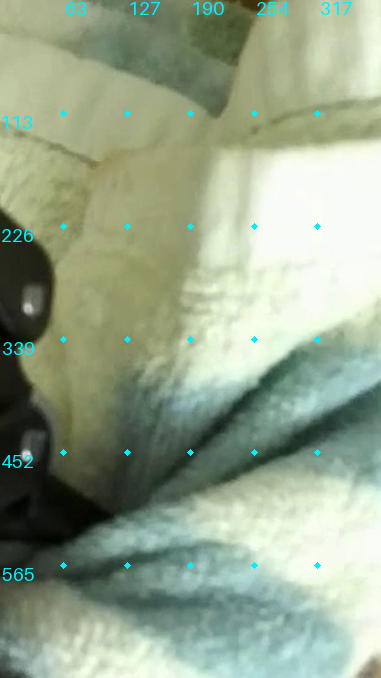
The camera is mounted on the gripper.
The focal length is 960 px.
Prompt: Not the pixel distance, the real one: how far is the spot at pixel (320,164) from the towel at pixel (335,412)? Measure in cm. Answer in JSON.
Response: {"result_cm": 3.8}

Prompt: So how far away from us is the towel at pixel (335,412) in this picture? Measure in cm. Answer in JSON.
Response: {"result_cm": 15.4}

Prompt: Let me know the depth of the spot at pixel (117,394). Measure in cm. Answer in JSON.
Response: {"result_cm": 15.4}

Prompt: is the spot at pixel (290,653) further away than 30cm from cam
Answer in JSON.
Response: {"result": false}

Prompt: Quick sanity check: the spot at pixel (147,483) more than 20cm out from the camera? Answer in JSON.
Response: {"result": false}

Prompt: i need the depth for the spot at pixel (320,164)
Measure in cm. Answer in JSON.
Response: {"result_cm": 14.7}

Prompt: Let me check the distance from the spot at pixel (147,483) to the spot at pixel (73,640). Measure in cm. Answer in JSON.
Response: {"result_cm": 3.0}

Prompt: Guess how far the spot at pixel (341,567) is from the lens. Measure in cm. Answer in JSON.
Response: {"result_cm": 14.6}

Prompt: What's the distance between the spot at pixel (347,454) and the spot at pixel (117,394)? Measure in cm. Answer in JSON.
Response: {"result_cm": 3.8}

